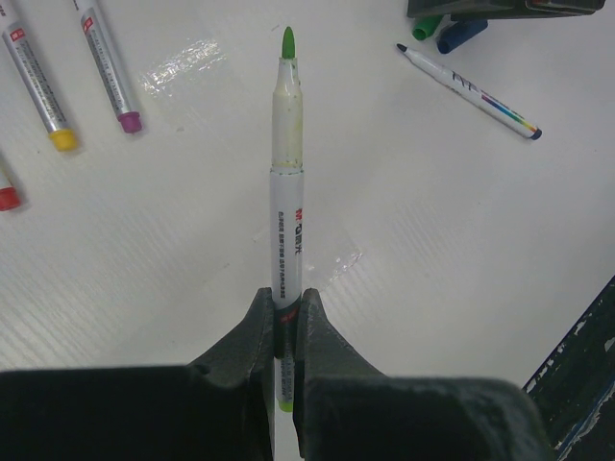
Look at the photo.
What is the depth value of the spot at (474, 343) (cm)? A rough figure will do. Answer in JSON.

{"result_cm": 27}

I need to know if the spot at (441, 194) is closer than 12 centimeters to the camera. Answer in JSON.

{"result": false}

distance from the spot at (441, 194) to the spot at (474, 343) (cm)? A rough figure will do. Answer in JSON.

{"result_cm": 11}

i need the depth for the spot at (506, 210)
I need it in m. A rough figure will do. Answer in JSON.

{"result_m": 0.28}

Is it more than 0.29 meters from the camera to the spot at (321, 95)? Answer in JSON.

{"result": false}

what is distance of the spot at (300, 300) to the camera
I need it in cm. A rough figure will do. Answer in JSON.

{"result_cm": 12}

